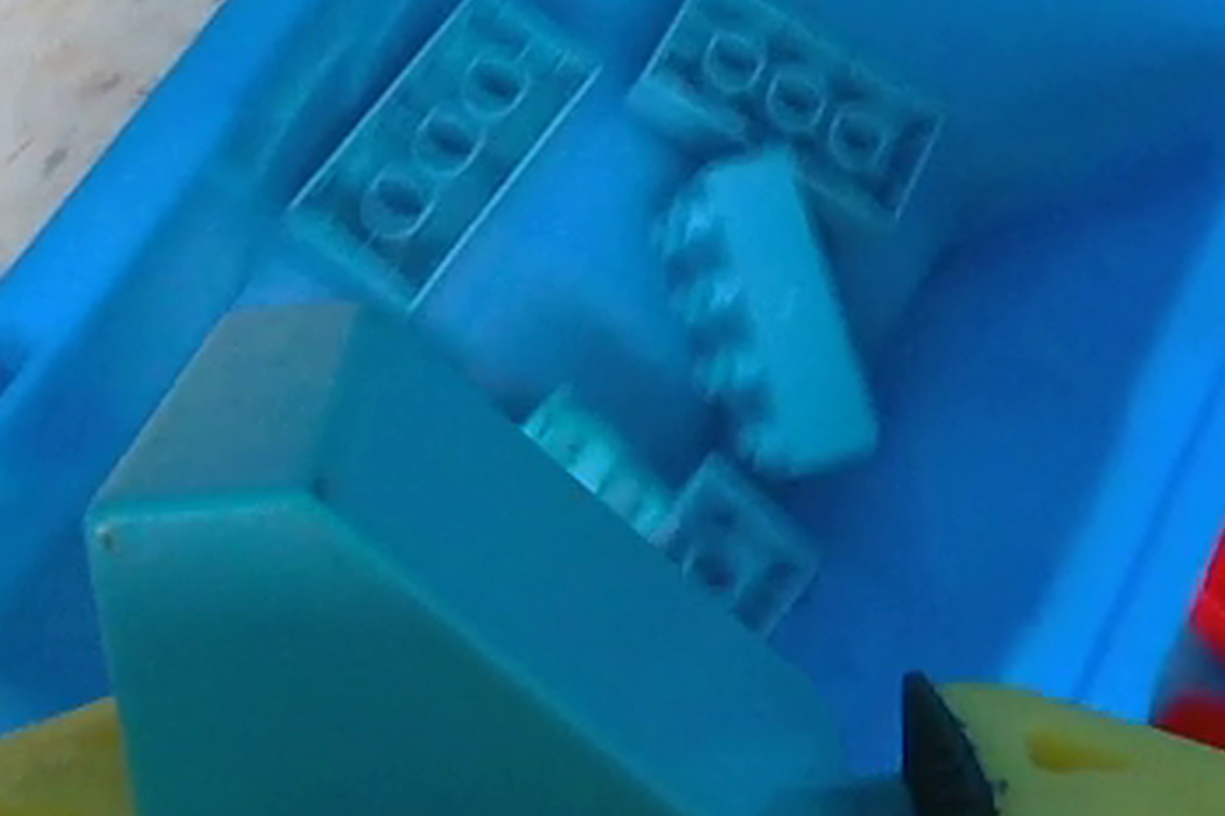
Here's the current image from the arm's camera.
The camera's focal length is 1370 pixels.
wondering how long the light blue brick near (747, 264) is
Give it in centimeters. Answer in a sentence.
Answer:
The overall length of the light blue brick near (747, 264) works out to 6.5 cm.
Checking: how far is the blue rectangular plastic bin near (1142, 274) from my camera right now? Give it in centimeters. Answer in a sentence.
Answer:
The depth of the blue rectangular plastic bin near (1142, 274) is 22.3 cm.
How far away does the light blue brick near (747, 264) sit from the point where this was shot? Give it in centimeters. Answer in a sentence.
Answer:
In this image, the depth of the light blue brick near (747, 264) is roughly 27.6 cm.
